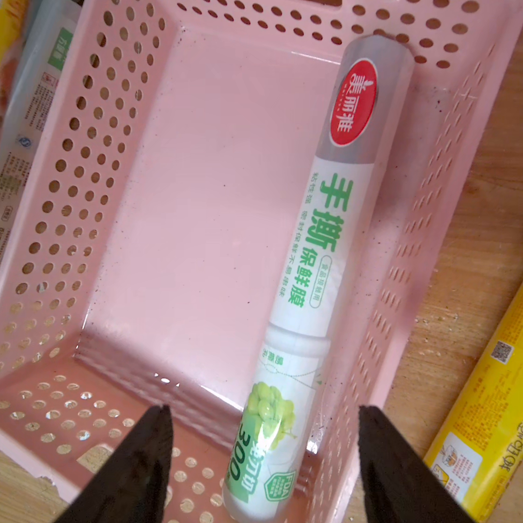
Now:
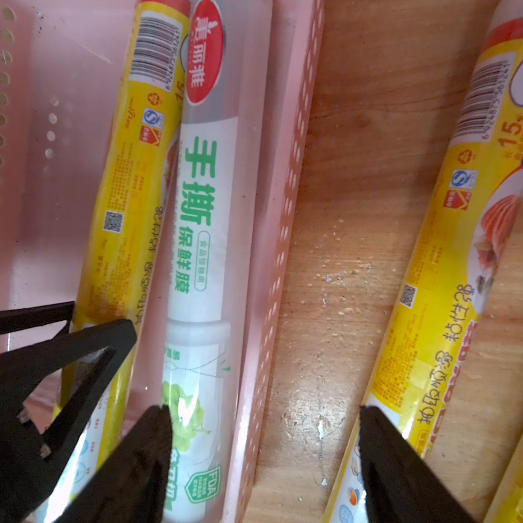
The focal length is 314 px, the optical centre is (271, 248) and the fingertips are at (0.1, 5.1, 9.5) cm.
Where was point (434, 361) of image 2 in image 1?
out of view
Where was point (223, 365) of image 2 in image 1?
[318, 378]
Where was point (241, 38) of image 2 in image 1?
[389, 98]
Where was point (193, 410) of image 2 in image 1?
[286, 414]
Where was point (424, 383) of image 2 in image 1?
[511, 433]
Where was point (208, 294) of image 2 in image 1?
[319, 312]
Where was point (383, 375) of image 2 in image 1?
[467, 418]
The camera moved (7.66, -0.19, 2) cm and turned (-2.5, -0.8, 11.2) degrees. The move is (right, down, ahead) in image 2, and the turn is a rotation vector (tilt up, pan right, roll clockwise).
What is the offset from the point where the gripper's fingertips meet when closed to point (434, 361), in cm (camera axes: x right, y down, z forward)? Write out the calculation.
In image 1: out of view, so can't triangulate
Depth by eye ≈ 15.7 cm
Right of the camera ≈ 8.2 cm
Down from the camera ≈ 5.3 cm
Offset = (right, down, depth) − fingertips = (8.2, 5.3, 15.7) − (0.1, 5.1, 9.5) = (8.1, 0.2, 6.2) cm
Would the fingertips close on that exact spot? no
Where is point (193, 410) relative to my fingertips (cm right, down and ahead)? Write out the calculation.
In image 1: (286, 414)
Lens distortion: small
With the camera's turn undone = (286, 414) rotated by (2.5, 0.8, -11.2) degrees = (320, 391)
Shift in x = 320 − 193 = 127 px
Pixels from centre = 320 − 271 = 49 px
Depth = (focal length × move right − pixels from centre × move ahead) ÷ shift = (314 × 7.66 − 49 × 2) ÷ 127 = (2405.24 − 98) ÷ 127 = 2307.24 ÷ 127 = 18.2 cm
Right of the camera ≈ -4.5 cm
Down from the camera ≈ 8.8 cm
Offset = (right, down, depth) − fingertips = (-4.5, 8.8, 18.2) − (0.1, 5.1, 9.5) = (-4.6, 3.7, 8.7) cm
Would the fingertips close on that exact spot? no
